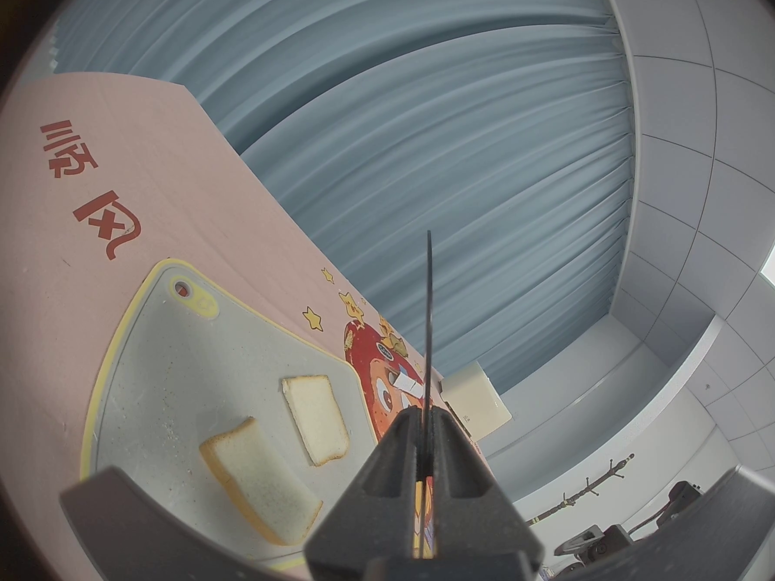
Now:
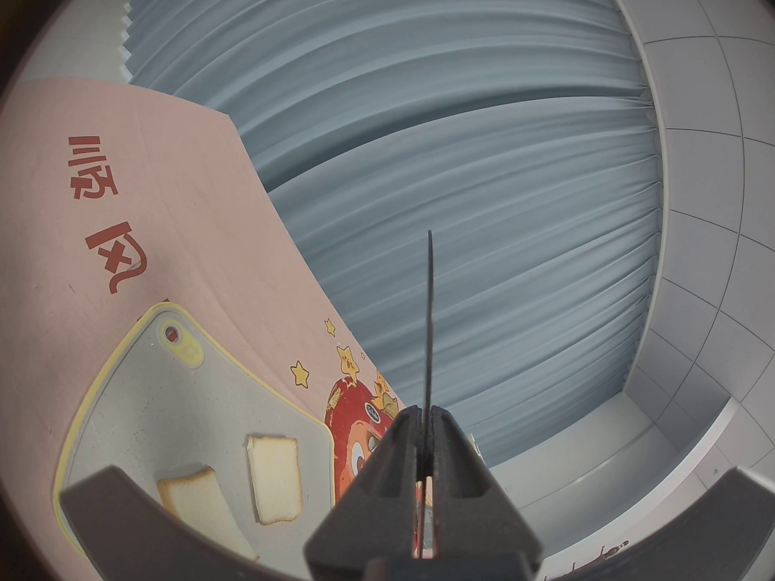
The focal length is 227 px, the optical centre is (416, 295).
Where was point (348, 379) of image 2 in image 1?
[356, 321]
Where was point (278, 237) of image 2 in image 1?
[259, 193]
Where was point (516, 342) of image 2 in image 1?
[504, 273]
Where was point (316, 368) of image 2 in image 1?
[325, 312]
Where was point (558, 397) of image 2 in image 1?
[549, 323]
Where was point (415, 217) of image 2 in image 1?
[387, 160]
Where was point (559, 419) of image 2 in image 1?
[553, 344]
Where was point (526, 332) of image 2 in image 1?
[512, 262]
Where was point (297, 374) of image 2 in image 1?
[310, 319]
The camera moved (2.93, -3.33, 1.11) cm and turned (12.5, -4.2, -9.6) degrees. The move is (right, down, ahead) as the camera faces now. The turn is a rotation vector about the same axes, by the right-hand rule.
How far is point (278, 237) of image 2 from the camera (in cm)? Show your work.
Match in image 1: (259, 193)
Lens distortion: too large to triangulate
Estimated depth ≈ 34.7 cm
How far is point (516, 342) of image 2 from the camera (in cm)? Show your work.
Match in image 1: (504, 273)
Lens distortion: small
With the camera's turn undone = (504, 273) rotated by (-12.5, 4.2, 9.6) degrees = (523, 340)
Parallax in x = 523 − 516 = 7 px, too small to triangulate
Estimated depth ≈ 132.6 cm
